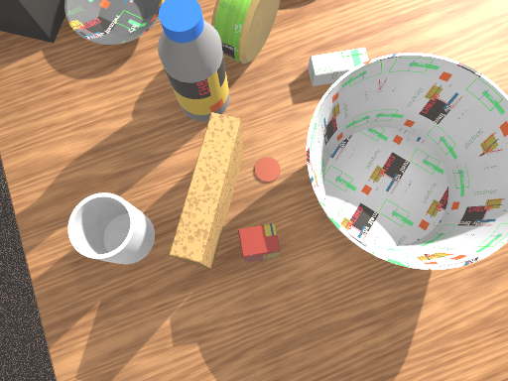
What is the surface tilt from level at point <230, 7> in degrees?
~35 degrees
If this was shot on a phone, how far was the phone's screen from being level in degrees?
~14 degrees
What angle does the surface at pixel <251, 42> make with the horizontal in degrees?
~90 degrees
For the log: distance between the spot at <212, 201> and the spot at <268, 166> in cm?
~9.9 cm
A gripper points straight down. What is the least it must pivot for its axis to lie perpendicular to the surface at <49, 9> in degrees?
~90 degrees
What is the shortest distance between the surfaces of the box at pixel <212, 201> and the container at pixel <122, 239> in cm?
~3.3 cm
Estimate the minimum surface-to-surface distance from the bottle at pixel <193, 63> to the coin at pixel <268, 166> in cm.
~6.0 cm
